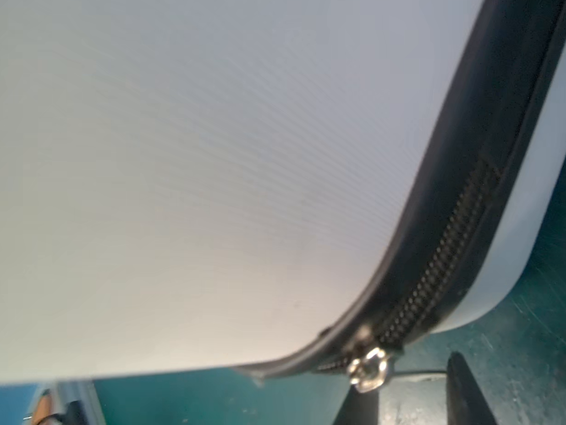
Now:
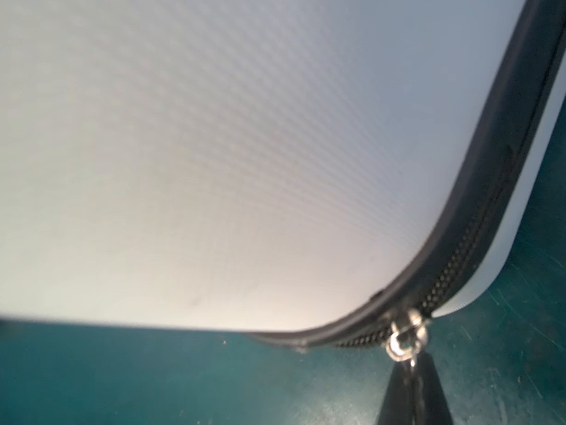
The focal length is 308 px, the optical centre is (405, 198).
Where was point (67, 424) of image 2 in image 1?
[146, 401]
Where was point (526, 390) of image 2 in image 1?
[552, 407]
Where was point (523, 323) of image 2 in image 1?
[549, 334]
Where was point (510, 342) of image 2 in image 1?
[535, 354]
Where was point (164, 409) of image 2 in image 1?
[217, 396]
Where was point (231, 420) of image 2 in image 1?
[270, 411]
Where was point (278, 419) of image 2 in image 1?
[310, 414]
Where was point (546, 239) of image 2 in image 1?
out of view
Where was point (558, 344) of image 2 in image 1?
out of view
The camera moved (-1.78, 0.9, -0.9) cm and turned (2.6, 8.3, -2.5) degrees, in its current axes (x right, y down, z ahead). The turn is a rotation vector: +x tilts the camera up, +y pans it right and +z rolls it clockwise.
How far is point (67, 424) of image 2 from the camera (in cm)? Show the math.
Same point in image 1: (146, 401)
Lens distortion: small, but non-square pixels can throw off triangulation
Depth: about 29.4 cm
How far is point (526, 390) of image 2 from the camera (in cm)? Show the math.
Same point in image 1: (552, 407)
Lens distortion: small, but non-square pixels can throw off triangulation
Depth: about 15.3 cm
